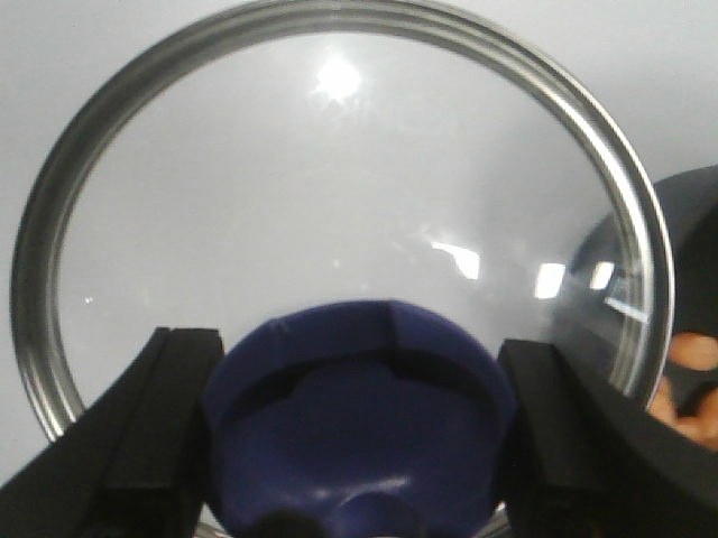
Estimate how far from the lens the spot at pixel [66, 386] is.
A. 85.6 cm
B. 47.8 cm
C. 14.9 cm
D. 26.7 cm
C
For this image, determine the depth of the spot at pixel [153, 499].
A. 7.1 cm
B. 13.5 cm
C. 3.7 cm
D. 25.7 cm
A
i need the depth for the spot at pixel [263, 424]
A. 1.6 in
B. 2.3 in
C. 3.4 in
C
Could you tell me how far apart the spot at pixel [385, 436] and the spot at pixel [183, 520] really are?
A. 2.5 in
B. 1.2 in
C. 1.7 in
B
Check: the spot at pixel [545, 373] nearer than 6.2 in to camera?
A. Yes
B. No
A
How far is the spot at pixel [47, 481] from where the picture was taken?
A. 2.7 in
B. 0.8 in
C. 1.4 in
A
